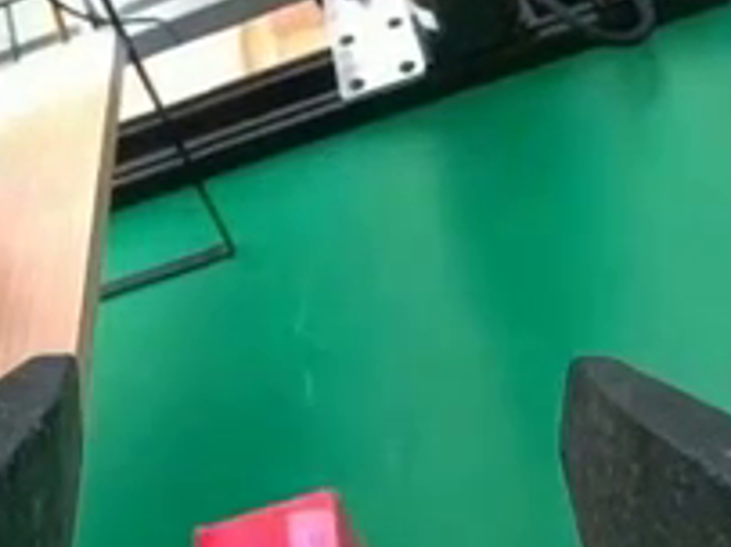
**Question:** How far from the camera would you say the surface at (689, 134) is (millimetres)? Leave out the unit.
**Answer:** 577

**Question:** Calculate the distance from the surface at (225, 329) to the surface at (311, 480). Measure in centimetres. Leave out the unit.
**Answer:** 11.4

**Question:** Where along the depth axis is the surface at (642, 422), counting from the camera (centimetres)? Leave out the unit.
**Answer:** 9.4

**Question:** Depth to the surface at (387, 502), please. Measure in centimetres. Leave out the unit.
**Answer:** 47.2

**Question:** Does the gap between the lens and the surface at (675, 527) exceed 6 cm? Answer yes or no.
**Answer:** yes

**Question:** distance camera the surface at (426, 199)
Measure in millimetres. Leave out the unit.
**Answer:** 603

